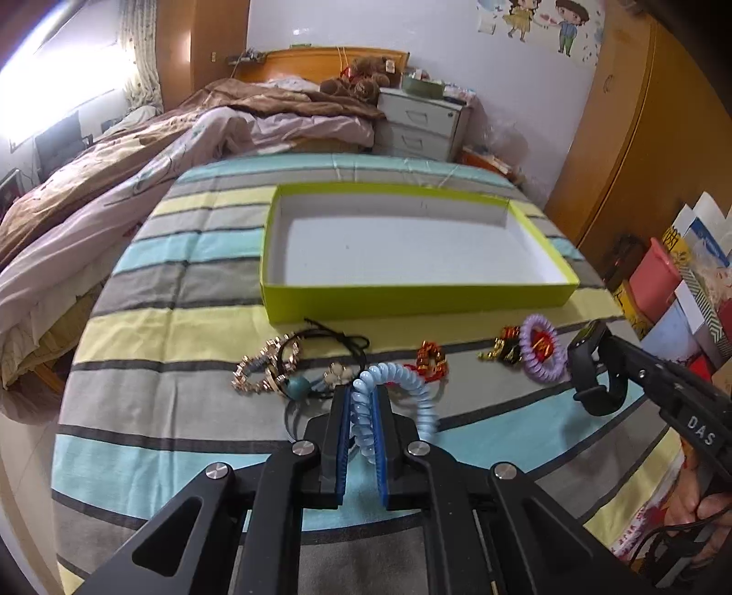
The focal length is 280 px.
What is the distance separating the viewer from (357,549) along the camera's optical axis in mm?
104

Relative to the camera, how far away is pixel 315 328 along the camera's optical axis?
177mm

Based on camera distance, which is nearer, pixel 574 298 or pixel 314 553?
pixel 314 553

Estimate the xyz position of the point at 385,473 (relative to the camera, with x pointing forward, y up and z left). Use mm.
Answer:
(67, -41, -6)

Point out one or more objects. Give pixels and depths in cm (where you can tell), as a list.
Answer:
- shallow lime-green cardboard tray (411, 298): 18.5 cm
- striped bedspread (182, 330): 16.8 cm
- pale blue spiral coil bracelet (393, 393)
- gold chain jewellery (268, 366)

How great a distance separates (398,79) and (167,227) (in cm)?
149.3

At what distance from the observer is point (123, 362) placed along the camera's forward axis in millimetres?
140

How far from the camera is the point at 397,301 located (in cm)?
18.5

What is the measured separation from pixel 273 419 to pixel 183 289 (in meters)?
0.130

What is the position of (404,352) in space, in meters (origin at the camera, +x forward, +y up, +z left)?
(0.183, -0.021, -0.027)

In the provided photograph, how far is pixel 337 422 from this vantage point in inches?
3.44

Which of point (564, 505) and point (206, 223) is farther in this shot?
point (206, 223)

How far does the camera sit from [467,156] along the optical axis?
4.068ft

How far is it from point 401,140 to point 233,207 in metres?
1.185

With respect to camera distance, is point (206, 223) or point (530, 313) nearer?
point (530, 313)

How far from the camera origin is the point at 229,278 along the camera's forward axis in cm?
20.4

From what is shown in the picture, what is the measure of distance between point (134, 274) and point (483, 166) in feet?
5.125

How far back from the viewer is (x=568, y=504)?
11.5 cm
